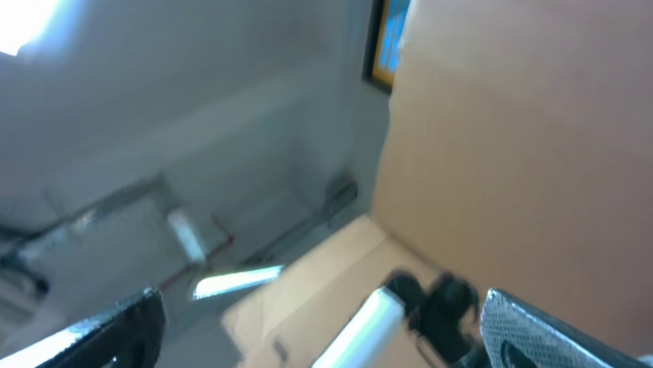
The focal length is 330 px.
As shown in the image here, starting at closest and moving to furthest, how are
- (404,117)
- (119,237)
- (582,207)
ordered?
(582,207) < (404,117) < (119,237)

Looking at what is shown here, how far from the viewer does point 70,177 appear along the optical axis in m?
1.441

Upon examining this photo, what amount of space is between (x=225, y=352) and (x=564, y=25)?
2625 millimetres

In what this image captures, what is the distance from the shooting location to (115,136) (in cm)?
146.6

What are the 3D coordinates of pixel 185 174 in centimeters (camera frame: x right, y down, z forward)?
(-78.7, -5.4, 184.2)

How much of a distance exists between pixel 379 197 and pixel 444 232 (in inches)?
9.28

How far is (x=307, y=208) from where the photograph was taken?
288.0 cm

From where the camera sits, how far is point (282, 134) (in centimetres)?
217.2

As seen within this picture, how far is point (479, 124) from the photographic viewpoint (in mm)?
697

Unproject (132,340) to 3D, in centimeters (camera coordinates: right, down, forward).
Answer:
(-4.7, 3.8, 7.9)

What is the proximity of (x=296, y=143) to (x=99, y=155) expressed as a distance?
1.187 metres

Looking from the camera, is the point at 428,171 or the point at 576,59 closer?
the point at 576,59

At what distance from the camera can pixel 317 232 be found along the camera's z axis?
284.9 cm

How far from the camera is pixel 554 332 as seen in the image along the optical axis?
68mm

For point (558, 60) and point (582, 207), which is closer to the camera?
point (558, 60)

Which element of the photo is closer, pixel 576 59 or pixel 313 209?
pixel 576 59

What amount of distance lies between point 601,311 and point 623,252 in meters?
0.180

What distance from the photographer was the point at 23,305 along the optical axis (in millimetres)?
1644

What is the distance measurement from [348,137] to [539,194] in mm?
2002

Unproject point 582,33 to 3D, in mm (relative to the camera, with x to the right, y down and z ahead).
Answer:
(384, -226, 499)

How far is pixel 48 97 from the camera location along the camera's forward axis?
1212 millimetres

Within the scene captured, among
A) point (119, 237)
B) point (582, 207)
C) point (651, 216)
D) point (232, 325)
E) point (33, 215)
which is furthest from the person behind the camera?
point (119, 237)

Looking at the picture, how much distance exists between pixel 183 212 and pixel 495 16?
1893 millimetres
